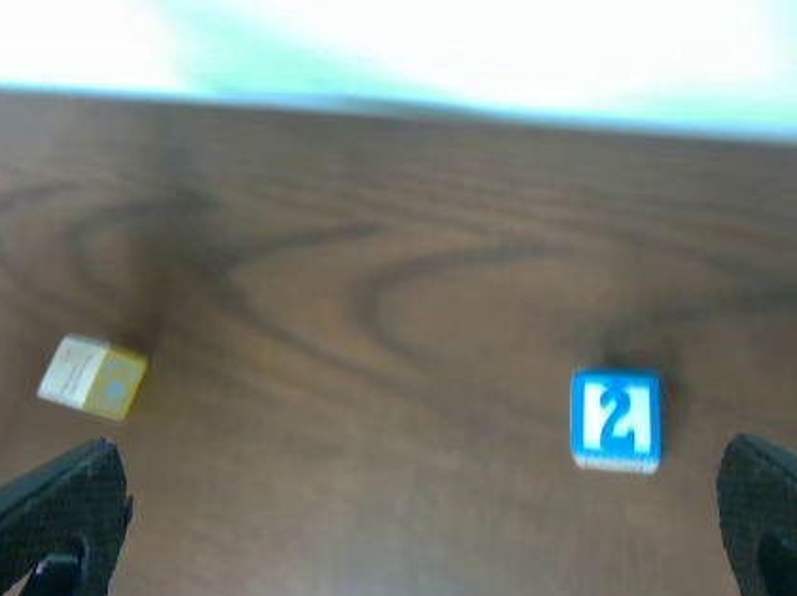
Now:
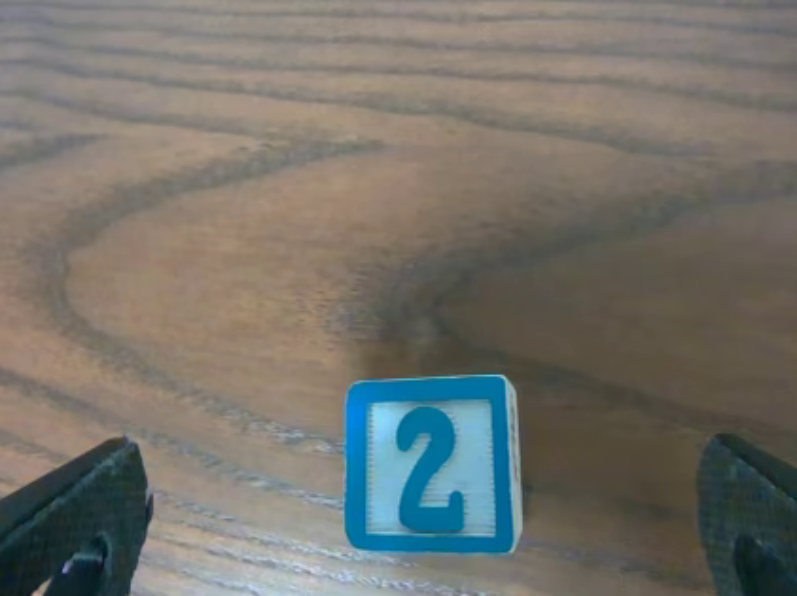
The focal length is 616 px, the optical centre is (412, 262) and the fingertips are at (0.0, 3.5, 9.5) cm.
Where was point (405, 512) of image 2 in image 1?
[603, 439]
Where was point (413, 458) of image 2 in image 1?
[608, 412]
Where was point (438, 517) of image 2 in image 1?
[621, 442]
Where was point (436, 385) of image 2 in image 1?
[622, 376]
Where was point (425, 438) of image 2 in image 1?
[614, 402]
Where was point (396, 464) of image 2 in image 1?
[599, 414]
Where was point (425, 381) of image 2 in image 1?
[615, 374]
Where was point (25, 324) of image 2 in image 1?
[351, 333]
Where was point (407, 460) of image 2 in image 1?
[605, 413]
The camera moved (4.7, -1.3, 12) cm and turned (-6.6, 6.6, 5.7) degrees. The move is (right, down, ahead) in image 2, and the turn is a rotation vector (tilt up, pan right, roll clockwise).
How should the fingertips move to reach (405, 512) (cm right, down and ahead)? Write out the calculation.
Match in image 1: (603, 439)
Lens distortion: small
Corrected for the turn = (603, 439) rotated by (6.6, -6.6, -5.7) degrees = (536, 345)
Parallax in y = 345 - 512 = -167 px
Pixels from centre = 345 - 262 = 83 px
Depth = (focal length · move down - pixels from centre · move ahead) / parallax = (616 · (-1.3) - 83 · 12) / (-167) = (-800.8 - 996) / (-167) = -1796.8 / (-167) = 10.8 cm
Right of the camera = (x - centre x) · depth / focal length = (405 - 412) · 10.8 / 616 = -0.1 cm
Down from the camera = (y - centre y) · depth / focal length = (512 - 262) · 10.8 / 616 = 4.4 cm
From the fingertips = (right, down, depth) - fingertips = (-0.1, 4.4, 10.8) - (0.0, 3.5, 9.5) = (-0.1, 0.9, 1.3) cm
Would closing now pinch that exact spot? maybe
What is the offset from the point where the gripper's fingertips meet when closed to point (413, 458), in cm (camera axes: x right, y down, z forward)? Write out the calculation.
Match in image 1: (608, 412)
Lens distortion: small
Corrected for the turn = (608, 412) rotated by (6.6, -6.6, -5.7) degrees = (539, 320)
Parallax in y = 320 - 458 = -138 px
Pixels from centre = 320 - 262 = 58 px
Depth = (focal length · move down - pixels from centre · move ahead) / parallax = (616 · (-1.3) - 58 · 12) / (-138) = (-800.8 - 696) / (-138) = -1496.8 / (-138) = 10.8 cm
Right of the camera = (x - centre x) · depth / focal length = (413 - 412) · 10.8 / 616 = 0.0 cm
Down from the camera = (y - centre y) · depth / focal length = (458 - 262) · 10.8 / 616 = 3.4 cm
From the fingertips = (right, down, depth) - fingertips = (0.0, 3.4, 10.8) - (0.0, 3.5, 9.5) = (0.0, -0.1, 1.3) cm
Would closing now pinch that exact spot? maybe
